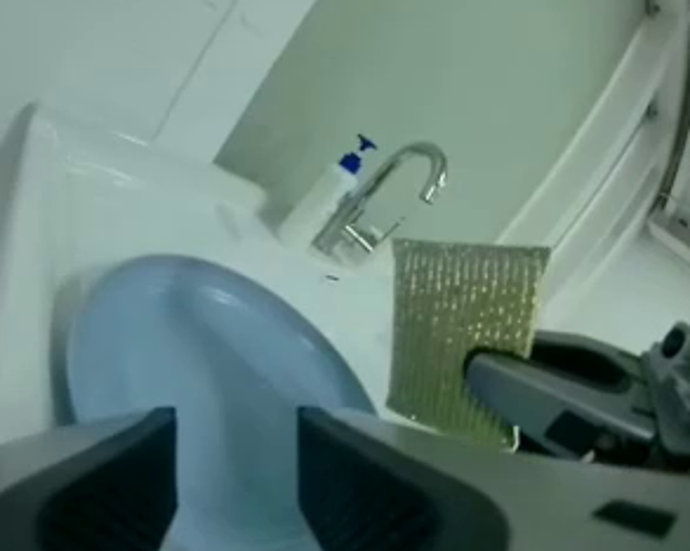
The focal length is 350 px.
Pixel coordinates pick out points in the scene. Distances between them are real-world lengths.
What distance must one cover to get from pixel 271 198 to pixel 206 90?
0.221 metres

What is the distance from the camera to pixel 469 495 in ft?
0.180

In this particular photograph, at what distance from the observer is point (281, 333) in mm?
327

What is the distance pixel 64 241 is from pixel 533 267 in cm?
31.9

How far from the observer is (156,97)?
0.366 metres

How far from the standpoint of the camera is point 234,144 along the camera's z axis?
626mm

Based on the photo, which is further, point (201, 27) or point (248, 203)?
point (248, 203)

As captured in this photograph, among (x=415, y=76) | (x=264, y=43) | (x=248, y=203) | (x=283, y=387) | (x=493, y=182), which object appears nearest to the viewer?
(x=283, y=387)

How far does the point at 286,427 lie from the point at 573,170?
6.149 feet

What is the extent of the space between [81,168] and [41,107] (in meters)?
0.094

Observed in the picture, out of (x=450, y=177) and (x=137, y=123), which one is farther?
(x=450, y=177)

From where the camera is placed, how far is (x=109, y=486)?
0.060m

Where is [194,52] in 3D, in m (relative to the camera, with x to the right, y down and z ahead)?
(-0.173, -0.277, 0.358)

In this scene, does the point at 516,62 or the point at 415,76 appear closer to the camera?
the point at 415,76

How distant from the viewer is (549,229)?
5.488ft

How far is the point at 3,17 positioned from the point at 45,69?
0.076 meters

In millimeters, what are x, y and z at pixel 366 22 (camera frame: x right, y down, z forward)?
(66, -489, 610)

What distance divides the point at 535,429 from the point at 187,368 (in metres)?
0.219

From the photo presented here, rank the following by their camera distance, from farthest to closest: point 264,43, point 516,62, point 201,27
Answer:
point 516,62
point 264,43
point 201,27

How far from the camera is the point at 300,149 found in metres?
0.722

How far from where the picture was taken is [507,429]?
0.668 ft

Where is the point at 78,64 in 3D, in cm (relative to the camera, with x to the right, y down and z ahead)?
(-28.9, -24.1, 28.3)

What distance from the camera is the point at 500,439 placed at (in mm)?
208
